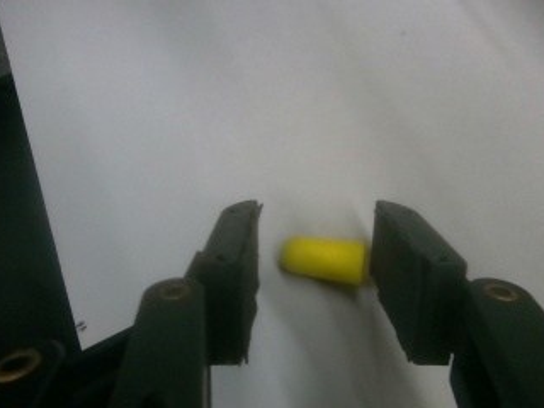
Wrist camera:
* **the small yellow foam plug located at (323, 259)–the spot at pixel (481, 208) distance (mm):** 57
